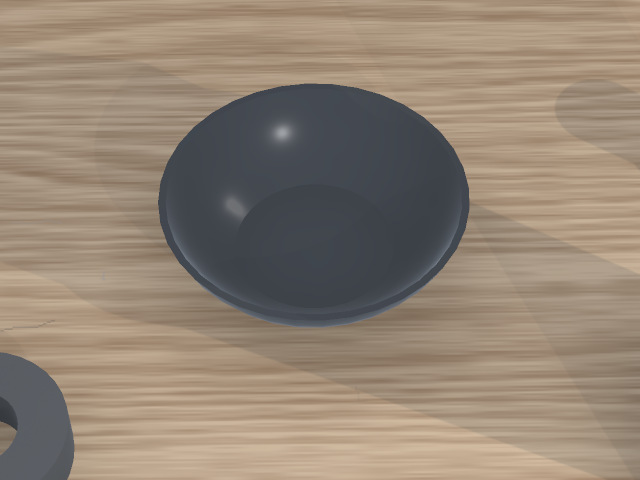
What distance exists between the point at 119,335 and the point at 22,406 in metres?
0.058

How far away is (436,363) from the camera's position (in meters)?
0.645

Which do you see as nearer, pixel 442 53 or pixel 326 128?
pixel 326 128

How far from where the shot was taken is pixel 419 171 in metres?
0.681

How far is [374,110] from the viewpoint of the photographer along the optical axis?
27.10 inches

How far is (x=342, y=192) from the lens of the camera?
69.4cm

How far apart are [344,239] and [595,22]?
6.88 inches

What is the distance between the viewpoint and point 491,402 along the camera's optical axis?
0.633 meters

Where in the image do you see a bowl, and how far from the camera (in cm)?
(313,204), 69.0 cm

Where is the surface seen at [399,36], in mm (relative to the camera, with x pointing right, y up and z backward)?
(36, 93, -758)

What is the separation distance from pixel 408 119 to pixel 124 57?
5.76 inches

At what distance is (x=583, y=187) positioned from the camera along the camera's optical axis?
2.299 feet

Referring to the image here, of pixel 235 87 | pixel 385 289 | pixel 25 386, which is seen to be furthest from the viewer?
pixel 235 87

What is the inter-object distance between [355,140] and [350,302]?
76mm

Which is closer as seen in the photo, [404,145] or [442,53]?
[404,145]

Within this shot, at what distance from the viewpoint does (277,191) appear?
0.695 m

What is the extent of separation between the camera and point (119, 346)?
65.1cm

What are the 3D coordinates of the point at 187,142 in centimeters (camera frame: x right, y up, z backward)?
(-5.3, 3.9, -67.1)
